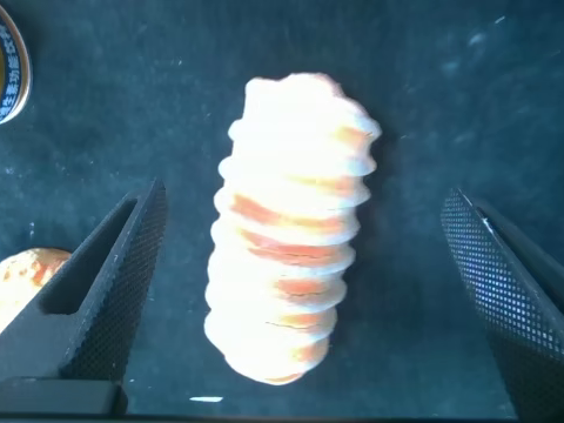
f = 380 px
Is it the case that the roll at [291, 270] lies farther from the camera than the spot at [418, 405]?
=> no
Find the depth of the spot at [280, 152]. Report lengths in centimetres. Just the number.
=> 14.3
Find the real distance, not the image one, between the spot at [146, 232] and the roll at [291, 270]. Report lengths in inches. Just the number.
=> 2.6
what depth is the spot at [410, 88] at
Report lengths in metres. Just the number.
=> 0.157
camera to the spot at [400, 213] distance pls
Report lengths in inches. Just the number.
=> 7.0
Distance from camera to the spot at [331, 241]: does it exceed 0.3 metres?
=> no
